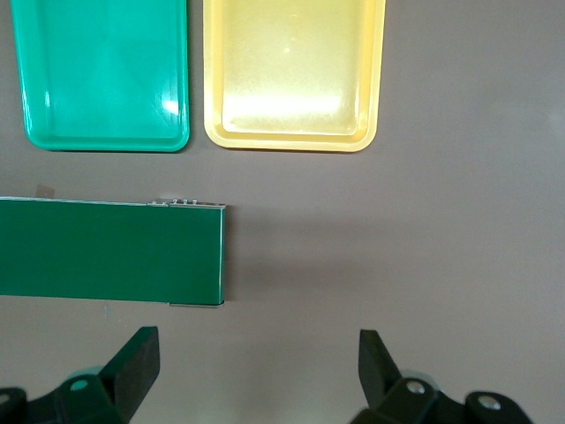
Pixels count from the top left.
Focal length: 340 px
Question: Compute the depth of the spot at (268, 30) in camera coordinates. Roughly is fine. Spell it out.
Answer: Five hundred twenty-two millimetres

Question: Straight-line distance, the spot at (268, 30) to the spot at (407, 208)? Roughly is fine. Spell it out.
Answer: Three hundred sixty-one millimetres

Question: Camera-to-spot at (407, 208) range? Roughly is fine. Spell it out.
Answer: Five hundred seventy-one millimetres

